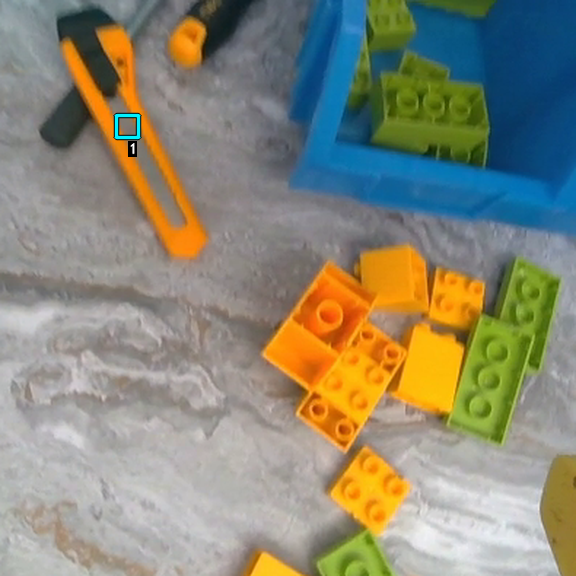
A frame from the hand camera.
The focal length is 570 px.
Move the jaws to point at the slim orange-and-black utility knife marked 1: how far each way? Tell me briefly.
0.073m to the left and 0.008m up, then it's aligned.
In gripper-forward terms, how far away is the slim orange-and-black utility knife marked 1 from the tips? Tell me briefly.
0.253m from the fingertips.
